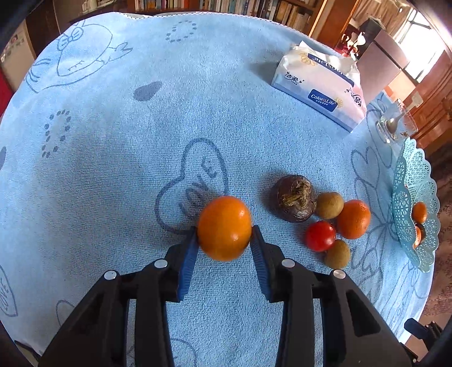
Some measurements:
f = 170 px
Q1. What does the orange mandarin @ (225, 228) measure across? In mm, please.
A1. approximately 37mm

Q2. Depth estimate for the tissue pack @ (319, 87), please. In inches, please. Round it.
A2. approximately 6in

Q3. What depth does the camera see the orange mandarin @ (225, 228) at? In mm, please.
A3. approximately 103mm

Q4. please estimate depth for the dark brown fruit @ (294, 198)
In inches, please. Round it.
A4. approximately 5in

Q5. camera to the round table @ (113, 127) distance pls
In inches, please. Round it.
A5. approximately 5in

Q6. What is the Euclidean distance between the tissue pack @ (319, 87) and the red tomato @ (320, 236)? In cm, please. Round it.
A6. approximately 16cm

